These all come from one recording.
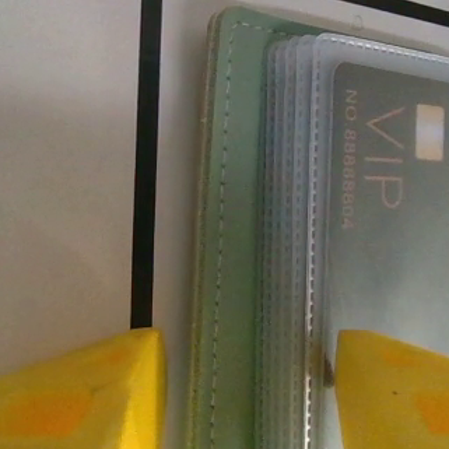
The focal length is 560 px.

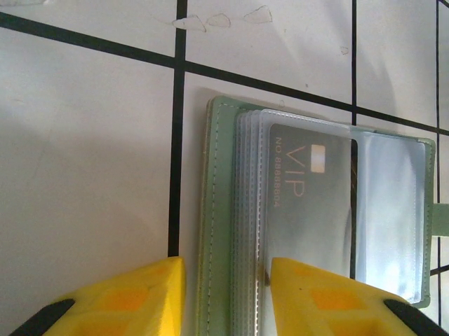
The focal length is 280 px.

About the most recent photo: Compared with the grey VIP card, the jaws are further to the left in the image.
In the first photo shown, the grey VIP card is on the right.
